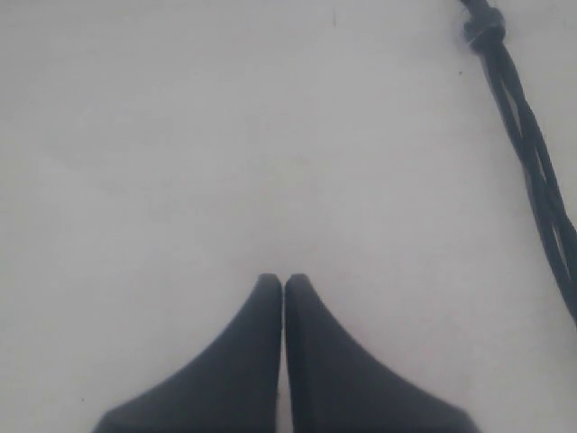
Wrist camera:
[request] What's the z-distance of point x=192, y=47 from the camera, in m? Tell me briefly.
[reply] Along the camera's viewing axis, point x=192, y=47 is 0.389 metres out.
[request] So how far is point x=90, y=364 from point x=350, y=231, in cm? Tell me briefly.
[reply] The distance of point x=90, y=364 from point x=350, y=231 is about 18.0 centimetres.
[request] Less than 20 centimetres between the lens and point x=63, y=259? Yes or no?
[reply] no
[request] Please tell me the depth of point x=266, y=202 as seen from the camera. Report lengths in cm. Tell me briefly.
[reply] The camera is separated from point x=266, y=202 by 31.4 centimetres.
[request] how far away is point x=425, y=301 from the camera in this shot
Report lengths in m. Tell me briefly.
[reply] Measured from the camera, point x=425, y=301 is 0.281 metres away.
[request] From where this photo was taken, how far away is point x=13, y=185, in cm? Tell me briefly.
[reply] The camera is separated from point x=13, y=185 by 32.4 centimetres.
